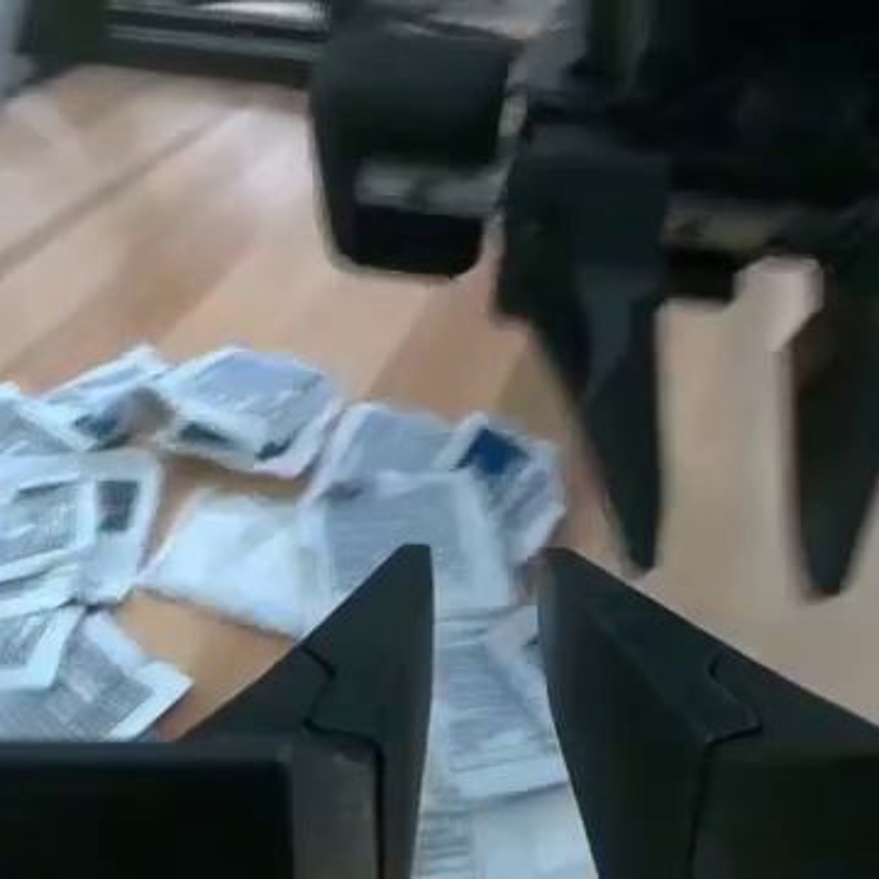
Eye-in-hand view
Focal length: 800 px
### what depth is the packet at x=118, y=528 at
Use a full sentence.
From the viewpoint of this photo, the packet at x=118, y=528 is 8.9 in away.

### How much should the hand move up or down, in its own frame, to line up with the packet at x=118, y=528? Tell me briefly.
It's 1.8 in down in the gripper's frame.

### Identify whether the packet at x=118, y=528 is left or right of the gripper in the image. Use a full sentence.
Compared with the jaws, the packet at x=118, y=528 is off to the left.

